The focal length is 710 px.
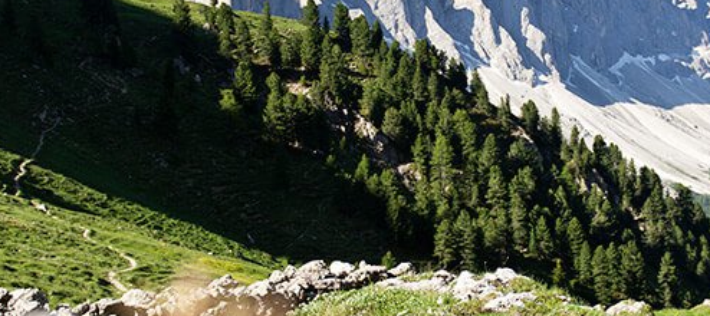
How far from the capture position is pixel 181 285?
3972cm

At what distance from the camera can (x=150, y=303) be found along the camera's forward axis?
30.6 metres

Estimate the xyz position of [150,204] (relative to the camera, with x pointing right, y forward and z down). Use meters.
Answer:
(-20.48, 71.97, 4.84)

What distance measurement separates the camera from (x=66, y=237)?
163ft

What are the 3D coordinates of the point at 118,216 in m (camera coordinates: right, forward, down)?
(-21.37, 65.10, 5.42)

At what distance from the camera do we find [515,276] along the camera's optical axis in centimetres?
2779

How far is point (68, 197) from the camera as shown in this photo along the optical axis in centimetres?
6493

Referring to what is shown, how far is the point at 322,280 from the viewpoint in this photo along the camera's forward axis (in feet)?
106

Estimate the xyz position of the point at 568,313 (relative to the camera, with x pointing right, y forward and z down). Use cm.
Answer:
(662, 2138, 485)

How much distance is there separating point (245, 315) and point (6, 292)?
10225 mm

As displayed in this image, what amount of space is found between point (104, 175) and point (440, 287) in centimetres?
5686

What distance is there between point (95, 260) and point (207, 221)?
2952 centimetres

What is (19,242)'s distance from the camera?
45.2 metres

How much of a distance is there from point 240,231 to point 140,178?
1412 cm

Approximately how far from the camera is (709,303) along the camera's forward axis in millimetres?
42976

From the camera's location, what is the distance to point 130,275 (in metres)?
43.9

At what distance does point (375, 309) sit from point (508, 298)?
15.7 ft

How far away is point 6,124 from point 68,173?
15.5 meters
